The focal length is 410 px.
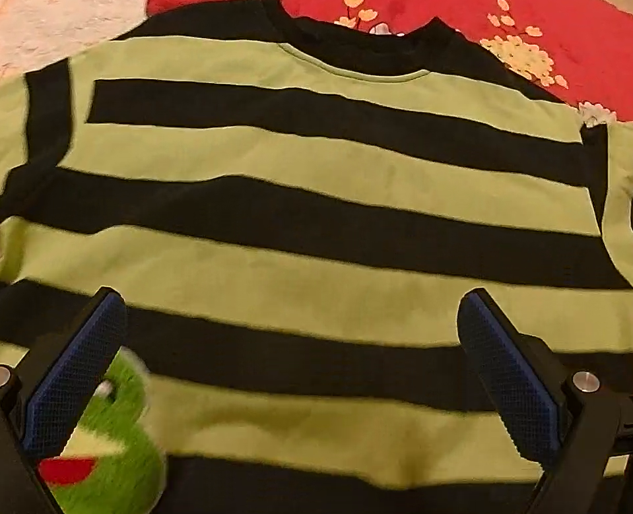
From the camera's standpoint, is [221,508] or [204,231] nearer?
[221,508]

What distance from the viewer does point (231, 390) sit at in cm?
18.3

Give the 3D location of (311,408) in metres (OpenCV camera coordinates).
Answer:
(-0.001, 0.072, 0.184)

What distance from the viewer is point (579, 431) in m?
0.06

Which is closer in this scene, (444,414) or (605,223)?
(444,414)

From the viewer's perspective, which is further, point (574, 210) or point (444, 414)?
point (574, 210)

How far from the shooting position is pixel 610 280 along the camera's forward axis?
23.6cm

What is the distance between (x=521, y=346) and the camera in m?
0.09

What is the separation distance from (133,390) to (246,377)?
0.06 meters

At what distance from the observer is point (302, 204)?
9.28 inches

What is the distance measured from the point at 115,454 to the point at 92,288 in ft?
0.30

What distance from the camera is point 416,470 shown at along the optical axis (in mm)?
184

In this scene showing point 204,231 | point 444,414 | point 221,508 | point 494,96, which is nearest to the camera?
point 221,508

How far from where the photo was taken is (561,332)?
224mm

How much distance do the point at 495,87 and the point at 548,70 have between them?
0.10 m

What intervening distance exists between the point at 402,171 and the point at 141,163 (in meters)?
0.17

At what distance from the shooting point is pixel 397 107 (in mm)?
275

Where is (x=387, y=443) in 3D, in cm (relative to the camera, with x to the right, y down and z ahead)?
(3.5, 9.2, 18.3)

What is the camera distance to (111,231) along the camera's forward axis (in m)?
0.21

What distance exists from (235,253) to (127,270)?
0.200 ft

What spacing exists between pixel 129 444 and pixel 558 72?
0.45 metres

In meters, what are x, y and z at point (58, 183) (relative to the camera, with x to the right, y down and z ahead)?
(-0.163, -0.040, 0.217)

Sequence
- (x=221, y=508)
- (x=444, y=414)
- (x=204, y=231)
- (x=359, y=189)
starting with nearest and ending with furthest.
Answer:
(x=221, y=508) < (x=444, y=414) < (x=204, y=231) < (x=359, y=189)
